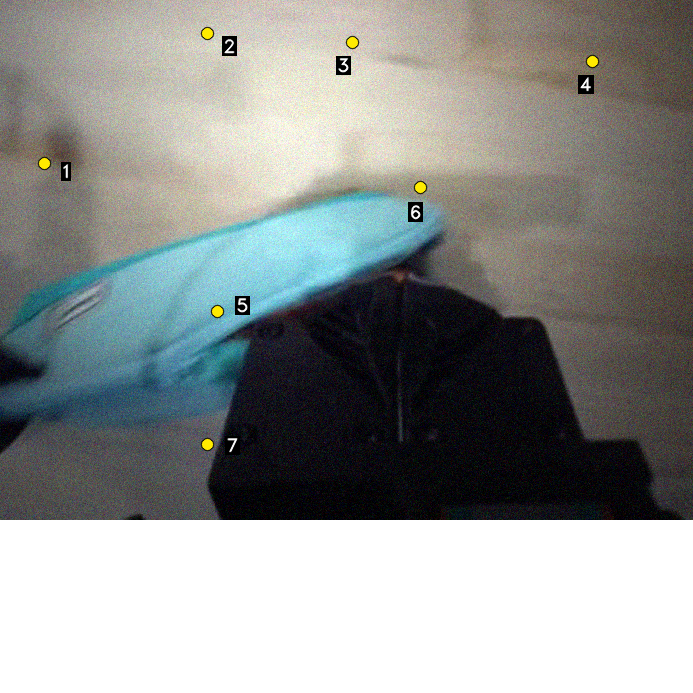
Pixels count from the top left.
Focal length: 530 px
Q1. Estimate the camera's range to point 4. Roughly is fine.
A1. Depth: 30 cm.

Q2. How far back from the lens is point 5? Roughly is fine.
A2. Close to 23 cm.

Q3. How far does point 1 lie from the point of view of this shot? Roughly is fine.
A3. Depth: 31 cm.

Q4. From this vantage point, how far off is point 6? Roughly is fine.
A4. Roughly 31 cm.

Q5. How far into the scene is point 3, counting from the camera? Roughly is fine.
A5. I'd say 31 cm.

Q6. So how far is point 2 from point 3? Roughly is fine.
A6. 8 cm or so.

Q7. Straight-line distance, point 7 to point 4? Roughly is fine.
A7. The distance is about 32 cm.

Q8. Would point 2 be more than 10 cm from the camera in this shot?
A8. yes

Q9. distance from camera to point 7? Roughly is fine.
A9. About 32 cm.

